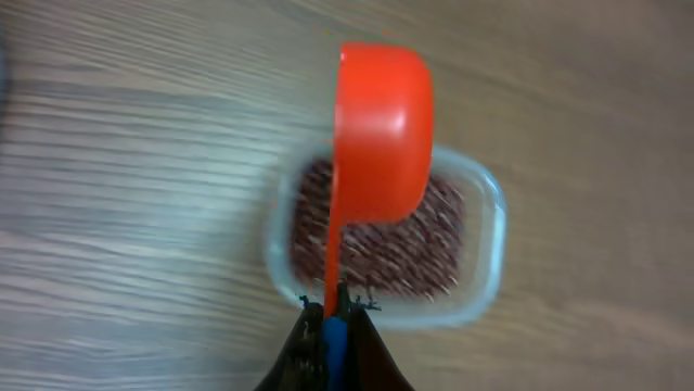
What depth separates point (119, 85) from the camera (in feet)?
0.823

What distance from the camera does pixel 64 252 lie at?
0.775 ft

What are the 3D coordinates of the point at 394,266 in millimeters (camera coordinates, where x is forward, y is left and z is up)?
(265, -38, -55)

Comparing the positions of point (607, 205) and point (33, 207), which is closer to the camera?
point (33, 207)

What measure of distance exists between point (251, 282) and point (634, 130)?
43.4cm

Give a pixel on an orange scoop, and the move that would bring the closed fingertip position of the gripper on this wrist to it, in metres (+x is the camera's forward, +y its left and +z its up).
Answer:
(378, 129), offset (0.003, -0.010, 0.053)

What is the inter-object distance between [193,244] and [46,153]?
0.114 m

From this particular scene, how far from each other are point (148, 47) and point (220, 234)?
0.484 ft

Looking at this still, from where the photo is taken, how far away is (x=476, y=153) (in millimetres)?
330

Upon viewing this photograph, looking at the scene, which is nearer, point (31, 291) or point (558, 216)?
point (31, 291)

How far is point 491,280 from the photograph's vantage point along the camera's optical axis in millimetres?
242

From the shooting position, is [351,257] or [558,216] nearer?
[351,257]

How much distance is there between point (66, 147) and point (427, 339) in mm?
315

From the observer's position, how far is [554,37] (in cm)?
36.4

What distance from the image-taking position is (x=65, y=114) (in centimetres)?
24.1

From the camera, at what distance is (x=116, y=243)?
245 mm

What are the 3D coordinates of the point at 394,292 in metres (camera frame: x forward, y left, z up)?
(0.261, -0.037, -0.073)

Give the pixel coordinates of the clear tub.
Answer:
(490, 270)

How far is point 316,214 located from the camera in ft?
0.798
